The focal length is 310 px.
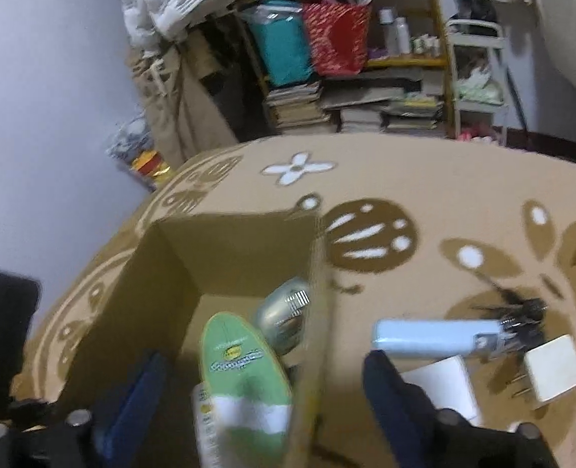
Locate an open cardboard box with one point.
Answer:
[144, 290]

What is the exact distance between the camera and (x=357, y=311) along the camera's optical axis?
0.902 feet

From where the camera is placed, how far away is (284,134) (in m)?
1.23

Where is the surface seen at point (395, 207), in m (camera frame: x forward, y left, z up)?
(0.358, -0.128, 0.033)

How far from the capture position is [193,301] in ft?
1.00

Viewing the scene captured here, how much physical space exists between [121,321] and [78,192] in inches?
45.01

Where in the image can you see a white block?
(449, 383)

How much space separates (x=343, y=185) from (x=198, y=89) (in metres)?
0.93

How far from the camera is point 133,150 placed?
3.733 feet

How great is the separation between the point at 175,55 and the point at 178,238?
3.358 feet

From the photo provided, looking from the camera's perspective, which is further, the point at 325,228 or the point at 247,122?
the point at 247,122

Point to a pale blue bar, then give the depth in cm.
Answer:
[431, 338], 21.4 cm

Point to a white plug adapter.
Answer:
(555, 373)

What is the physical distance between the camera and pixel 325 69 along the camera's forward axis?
93.4 cm

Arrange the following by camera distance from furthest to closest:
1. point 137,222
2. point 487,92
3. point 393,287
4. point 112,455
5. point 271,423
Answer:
1. point 487,92
2. point 137,222
3. point 393,287
4. point 271,423
5. point 112,455

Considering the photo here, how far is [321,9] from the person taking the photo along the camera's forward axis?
0.79 m

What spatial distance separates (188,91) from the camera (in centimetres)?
107.6

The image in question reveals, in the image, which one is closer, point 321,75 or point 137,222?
point 137,222

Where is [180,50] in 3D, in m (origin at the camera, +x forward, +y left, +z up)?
(0.985, 0.382, 0.709)

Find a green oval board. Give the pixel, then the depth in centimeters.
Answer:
[245,380], 20.3 centimeters

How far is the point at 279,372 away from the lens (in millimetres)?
207

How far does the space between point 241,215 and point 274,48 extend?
952 mm
